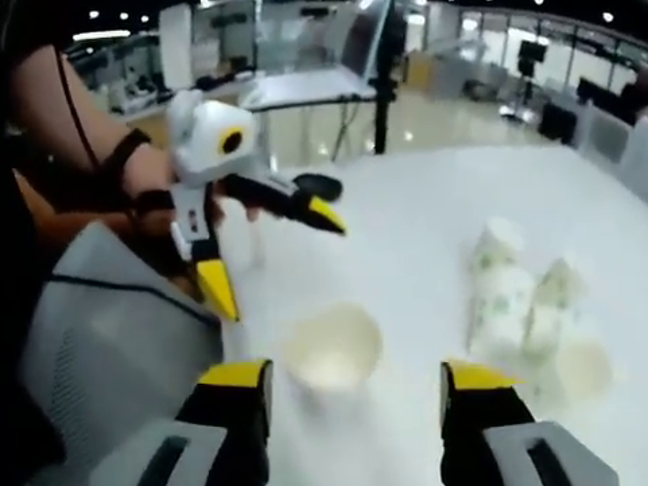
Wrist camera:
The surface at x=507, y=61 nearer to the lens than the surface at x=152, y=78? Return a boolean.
True

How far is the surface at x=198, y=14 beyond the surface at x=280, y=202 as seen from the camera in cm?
Around 357 cm

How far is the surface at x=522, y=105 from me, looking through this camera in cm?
Around 351 cm

